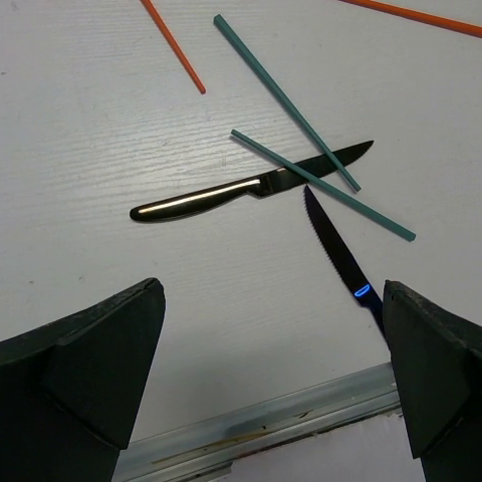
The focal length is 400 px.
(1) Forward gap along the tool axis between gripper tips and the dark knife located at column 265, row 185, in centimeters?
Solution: Roughly 16.7 centimeters ahead of the tips.
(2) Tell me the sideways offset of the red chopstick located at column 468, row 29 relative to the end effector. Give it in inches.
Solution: Close to 7.2 inches right.
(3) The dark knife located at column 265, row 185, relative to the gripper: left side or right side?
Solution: It's left for the dark knife located at column 265, row 185.
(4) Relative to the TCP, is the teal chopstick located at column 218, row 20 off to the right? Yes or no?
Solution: No
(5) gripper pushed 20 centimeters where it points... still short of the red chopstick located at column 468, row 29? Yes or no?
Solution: Yes
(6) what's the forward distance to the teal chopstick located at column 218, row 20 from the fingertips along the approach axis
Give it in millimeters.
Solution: The teal chopstick located at column 218, row 20 is 267 millimeters ahead.
